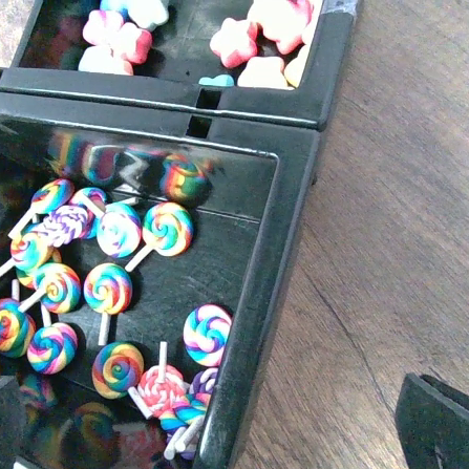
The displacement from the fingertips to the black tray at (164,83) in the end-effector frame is 0.6 in left, 2.6 in up and 2.6 in forward.
